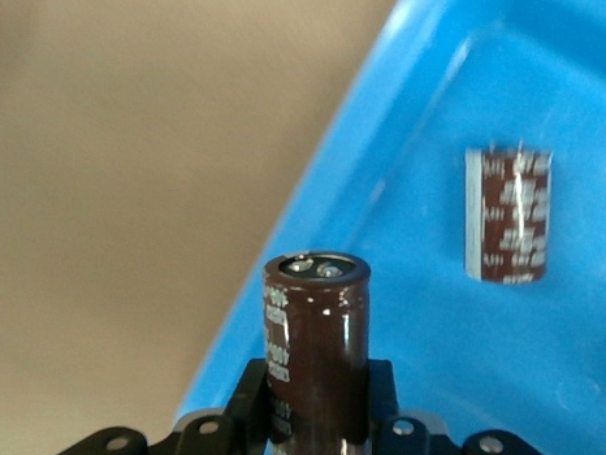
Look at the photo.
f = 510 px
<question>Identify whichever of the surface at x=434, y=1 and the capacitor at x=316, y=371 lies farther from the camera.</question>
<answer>the surface at x=434, y=1</answer>
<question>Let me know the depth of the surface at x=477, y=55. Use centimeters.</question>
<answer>~18.4 centimeters</answer>
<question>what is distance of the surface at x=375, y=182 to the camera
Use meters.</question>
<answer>~0.201 meters</answer>
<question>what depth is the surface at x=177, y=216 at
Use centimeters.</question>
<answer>~24.5 centimeters</answer>
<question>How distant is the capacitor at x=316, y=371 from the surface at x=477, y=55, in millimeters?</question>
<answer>~131 millimeters</answer>
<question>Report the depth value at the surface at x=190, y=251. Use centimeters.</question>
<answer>~24.6 centimeters</answer>
